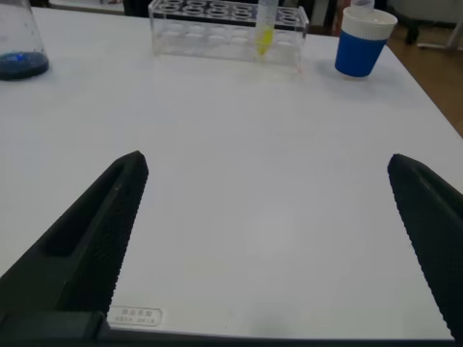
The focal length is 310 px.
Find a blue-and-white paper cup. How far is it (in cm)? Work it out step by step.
Pixel: (367, 24)
Endpoints: (340, 39), (383, 46)
Apparent size = √((383 − 340)² + (46 − 39)²) = 44 px
Physical size ≈ 6.4 cm
Depth = focal length × physical size ÷ apparent size = 310 × 6.4 ÷ 44 = 45.1 cm
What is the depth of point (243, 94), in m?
0.434
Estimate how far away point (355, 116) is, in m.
0.418
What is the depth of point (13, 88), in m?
0.399
